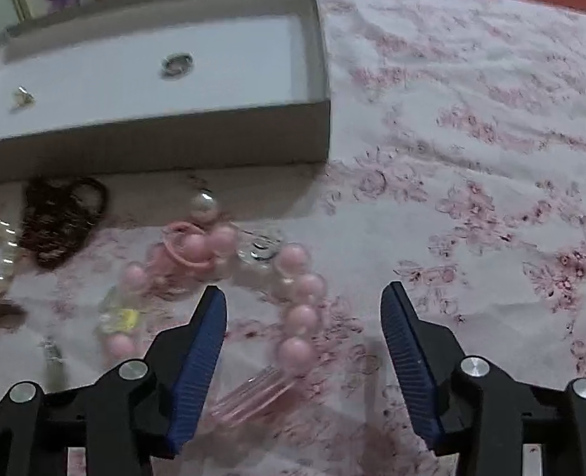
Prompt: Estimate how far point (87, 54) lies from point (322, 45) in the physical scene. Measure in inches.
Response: 8.8

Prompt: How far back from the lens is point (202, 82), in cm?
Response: 23.4

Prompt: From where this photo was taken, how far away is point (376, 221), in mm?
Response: 162

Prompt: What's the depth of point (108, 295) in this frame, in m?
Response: 0.147

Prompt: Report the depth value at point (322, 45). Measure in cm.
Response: 18.9

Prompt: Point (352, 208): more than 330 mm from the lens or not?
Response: Nope.

